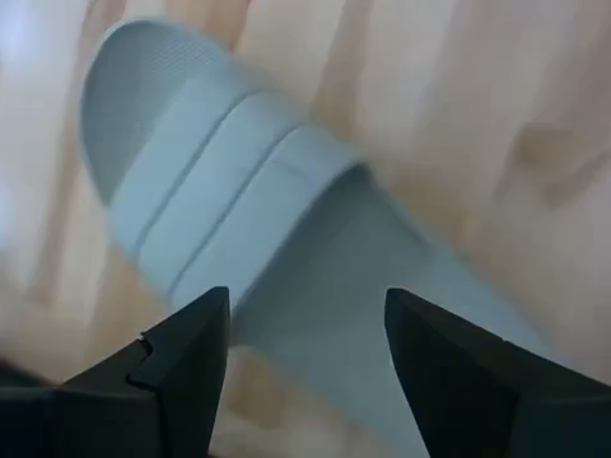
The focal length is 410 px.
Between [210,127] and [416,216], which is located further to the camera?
[416,216]

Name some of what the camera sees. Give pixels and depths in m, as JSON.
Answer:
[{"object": "slide", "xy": [231, 167], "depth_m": 0.163}]

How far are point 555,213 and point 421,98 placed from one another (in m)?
0.086

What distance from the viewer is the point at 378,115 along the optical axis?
21.2 cm

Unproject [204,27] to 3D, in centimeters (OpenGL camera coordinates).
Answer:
(-5.4, 10.6, -21.3)

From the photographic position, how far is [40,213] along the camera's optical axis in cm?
24.0

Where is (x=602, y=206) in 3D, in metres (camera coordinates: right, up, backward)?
(0.141, 0.011, -0.208)

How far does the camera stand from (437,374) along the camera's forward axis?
0.081 meters

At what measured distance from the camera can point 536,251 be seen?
21.4 cm

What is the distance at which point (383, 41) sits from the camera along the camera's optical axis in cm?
20.6

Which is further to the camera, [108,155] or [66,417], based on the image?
[108,155]

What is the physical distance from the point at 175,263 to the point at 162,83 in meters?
0.089

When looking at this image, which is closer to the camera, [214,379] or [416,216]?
[214,379]

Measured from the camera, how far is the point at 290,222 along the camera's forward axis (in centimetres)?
15.9

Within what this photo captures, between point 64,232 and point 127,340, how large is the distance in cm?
7.7

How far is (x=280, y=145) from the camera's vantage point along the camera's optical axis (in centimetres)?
16.2

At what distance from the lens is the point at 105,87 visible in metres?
0.194

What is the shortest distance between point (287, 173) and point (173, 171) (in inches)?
1.90
